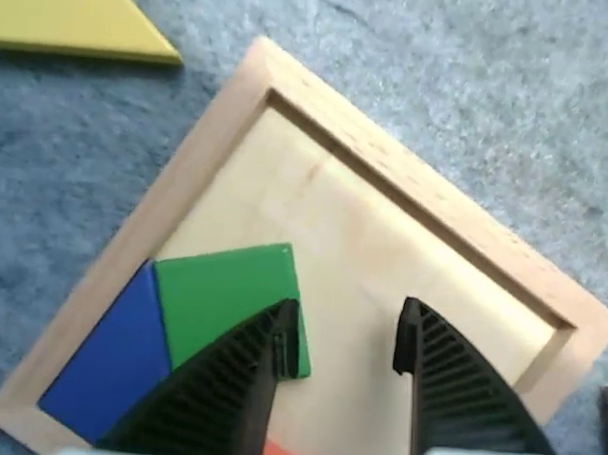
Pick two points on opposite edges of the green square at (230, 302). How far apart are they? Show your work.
Real size ≈ 3.4 cm
Edges: (163, 315), (297, 291)
Apparent size = √((297 − 163)² + (315 − 291)²) = 136 px
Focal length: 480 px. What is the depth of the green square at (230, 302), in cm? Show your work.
Distance from the camera = focal length × real size / apparent size = 480 × 3.4 / 136 = 12.0 cm
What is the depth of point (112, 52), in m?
0.121
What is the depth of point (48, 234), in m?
0.130
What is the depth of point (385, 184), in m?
0.130
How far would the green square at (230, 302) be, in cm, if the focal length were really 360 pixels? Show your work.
Distance from the camera = focal length × real size / apparent size = 360 × 3.4 / 136 = 9.0 cm
